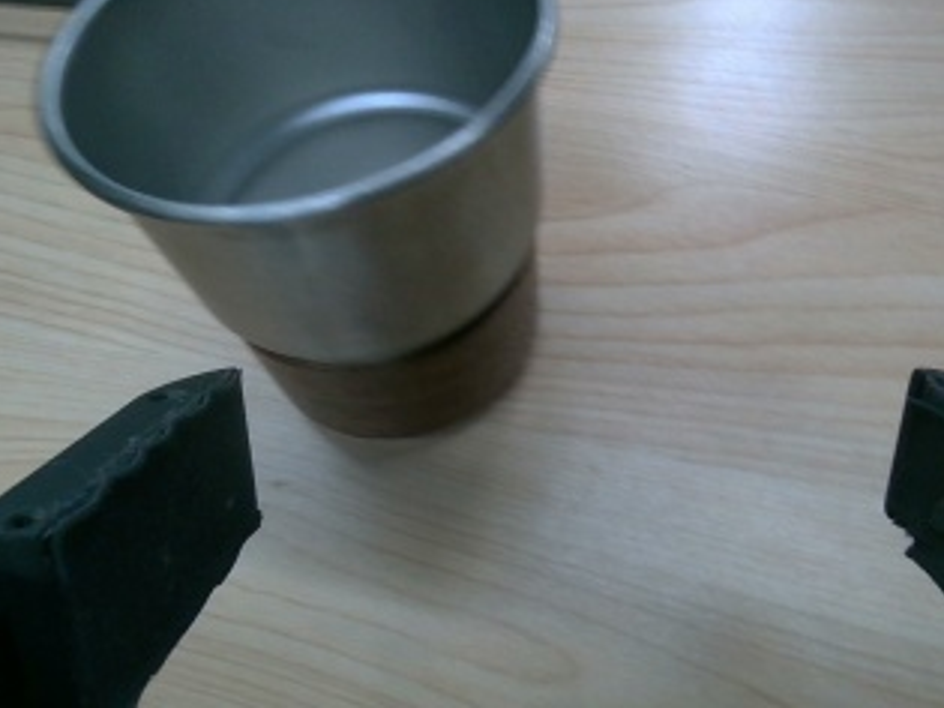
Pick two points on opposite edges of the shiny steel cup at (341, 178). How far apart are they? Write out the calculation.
Physical size ~ 6.7 cm
Endpoints: (76, 178), (537, 178)
Size in the image = 537 - 76 = 461 px
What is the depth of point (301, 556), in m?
0.142
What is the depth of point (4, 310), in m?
0.185
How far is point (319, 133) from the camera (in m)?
0.147
